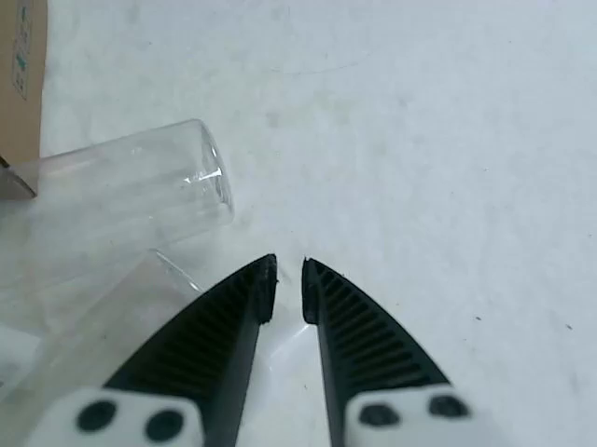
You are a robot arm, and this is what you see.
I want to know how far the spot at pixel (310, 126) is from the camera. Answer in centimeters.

21.7

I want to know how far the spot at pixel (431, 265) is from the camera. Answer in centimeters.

19.9

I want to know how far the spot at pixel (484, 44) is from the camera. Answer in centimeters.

26.7

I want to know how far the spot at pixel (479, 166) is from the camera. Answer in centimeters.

22.7

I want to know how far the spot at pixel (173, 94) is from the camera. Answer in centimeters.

20.9

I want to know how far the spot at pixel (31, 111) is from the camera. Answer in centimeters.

17.7

